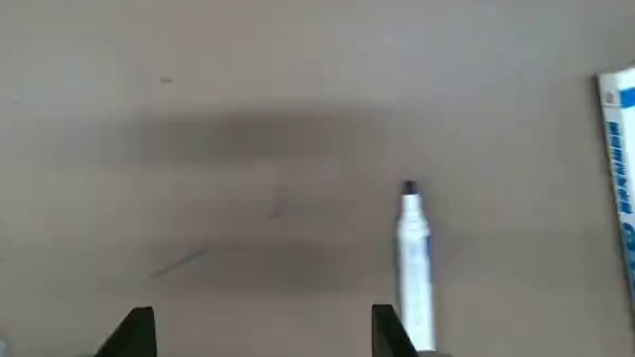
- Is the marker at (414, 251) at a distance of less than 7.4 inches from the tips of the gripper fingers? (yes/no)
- Yes
